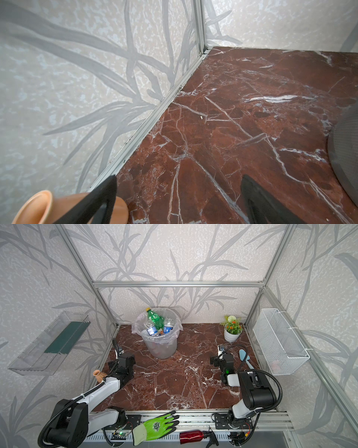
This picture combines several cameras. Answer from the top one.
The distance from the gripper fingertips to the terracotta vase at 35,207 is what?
15.1 centimeters

